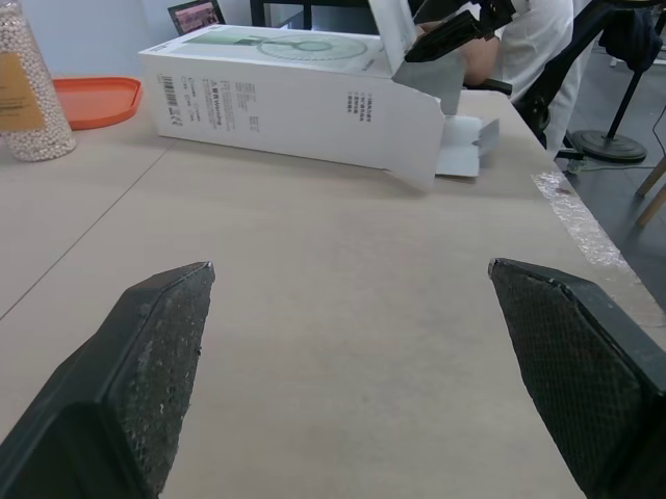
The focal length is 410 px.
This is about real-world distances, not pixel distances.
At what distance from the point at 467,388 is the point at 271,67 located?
294 millimetres

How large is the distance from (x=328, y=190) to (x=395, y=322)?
0.152m

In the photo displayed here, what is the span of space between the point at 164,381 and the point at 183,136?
37.2cm

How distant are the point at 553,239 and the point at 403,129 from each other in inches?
5.76

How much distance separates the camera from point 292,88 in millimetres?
351

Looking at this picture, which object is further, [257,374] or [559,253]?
[559,253]

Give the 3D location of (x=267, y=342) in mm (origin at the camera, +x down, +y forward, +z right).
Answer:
(50, 212, -35)

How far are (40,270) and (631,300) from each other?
14.53 inches

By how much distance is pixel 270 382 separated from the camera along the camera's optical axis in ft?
0.632

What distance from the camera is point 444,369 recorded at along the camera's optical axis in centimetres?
20.2

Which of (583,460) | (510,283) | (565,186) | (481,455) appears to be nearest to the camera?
(583,460)

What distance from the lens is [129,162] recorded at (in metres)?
0.375

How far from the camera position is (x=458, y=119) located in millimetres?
476

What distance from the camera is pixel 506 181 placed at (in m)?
0.369

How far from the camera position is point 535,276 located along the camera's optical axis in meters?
0.082

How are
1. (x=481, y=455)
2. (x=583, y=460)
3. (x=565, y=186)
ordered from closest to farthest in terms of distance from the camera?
1. (x=583, y=460)
2. (x=481, y=455)
3. (x=565, y=186)

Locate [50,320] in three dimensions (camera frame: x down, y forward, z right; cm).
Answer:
(4.1, 22.0, -15.7)

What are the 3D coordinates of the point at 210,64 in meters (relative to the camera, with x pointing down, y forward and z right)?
(-0.160, 0.356, -0.110)

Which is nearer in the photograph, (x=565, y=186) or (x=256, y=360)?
(x=256, y=360)

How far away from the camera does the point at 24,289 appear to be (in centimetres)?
23.9

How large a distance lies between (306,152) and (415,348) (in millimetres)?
228

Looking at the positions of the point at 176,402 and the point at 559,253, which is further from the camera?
the point at 559,253

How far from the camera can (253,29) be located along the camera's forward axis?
1.548ft
